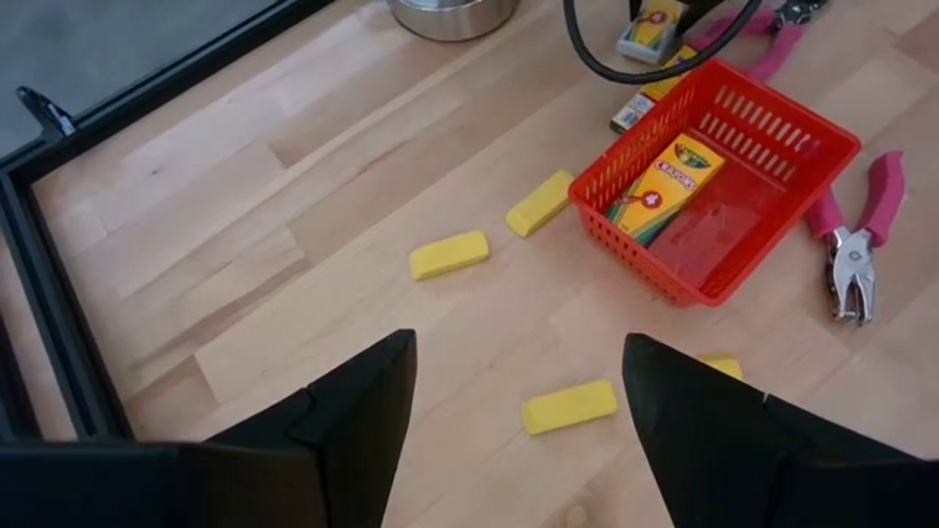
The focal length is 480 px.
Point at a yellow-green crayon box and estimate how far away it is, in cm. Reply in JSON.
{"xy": [685, 166], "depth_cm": 34.5}
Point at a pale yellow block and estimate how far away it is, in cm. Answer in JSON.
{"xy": [461, 250], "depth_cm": 34.8}
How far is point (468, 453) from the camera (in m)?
0.304
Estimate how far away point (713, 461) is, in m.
0.072
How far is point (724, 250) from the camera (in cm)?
33.7
